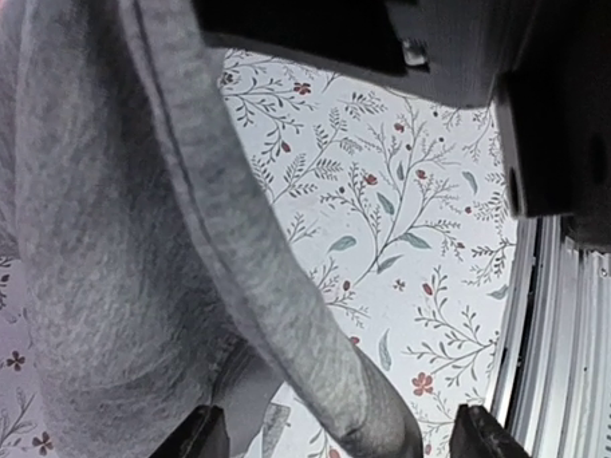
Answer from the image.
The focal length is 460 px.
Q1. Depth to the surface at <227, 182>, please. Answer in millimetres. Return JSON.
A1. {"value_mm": 57}

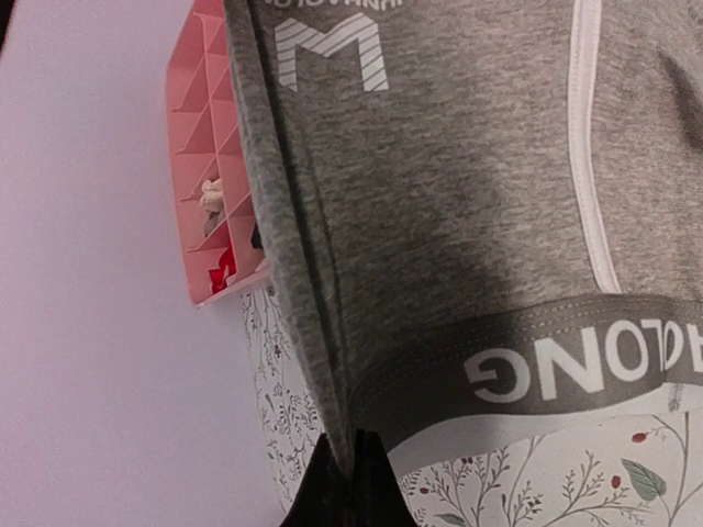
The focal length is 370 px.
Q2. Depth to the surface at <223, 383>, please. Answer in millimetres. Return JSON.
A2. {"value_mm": 457}

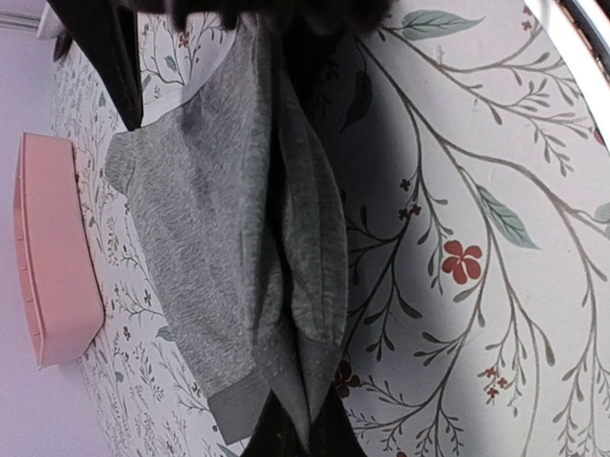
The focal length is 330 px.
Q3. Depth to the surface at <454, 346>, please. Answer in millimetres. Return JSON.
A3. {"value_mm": 111}

